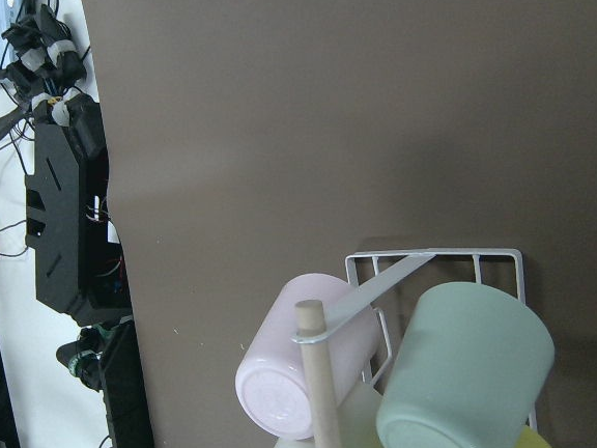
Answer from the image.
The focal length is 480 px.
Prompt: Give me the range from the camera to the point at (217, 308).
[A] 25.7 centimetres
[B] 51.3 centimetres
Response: [B]

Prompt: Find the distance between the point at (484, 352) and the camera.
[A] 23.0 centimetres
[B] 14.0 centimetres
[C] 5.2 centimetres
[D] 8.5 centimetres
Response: [A]

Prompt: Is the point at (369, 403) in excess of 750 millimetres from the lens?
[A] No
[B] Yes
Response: [A]

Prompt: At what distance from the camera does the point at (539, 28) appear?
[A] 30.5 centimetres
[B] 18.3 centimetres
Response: [A]

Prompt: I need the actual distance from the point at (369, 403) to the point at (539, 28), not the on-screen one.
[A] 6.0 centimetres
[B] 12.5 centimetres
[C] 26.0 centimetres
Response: [C]

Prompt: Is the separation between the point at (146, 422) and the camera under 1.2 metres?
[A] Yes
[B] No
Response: [A]

